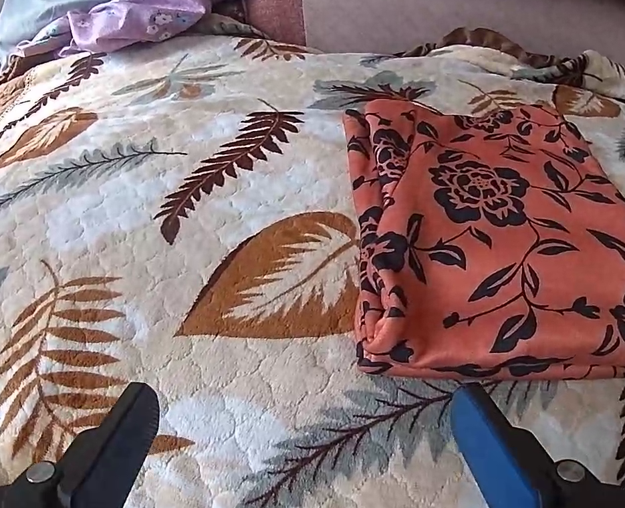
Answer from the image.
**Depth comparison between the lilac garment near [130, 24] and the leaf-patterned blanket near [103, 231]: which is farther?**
the lilac garment

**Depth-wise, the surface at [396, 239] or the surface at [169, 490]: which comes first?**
the surface at [169, 490]

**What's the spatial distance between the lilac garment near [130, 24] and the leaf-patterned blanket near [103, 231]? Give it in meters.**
0.374 meters

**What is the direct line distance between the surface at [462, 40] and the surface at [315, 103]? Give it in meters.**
0.292 meters

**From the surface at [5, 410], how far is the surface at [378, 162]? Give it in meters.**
0.299 meters

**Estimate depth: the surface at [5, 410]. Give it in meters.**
0.188 meters

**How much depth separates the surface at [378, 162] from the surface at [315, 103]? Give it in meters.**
0.162 meters

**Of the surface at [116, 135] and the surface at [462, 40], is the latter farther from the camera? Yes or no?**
yes

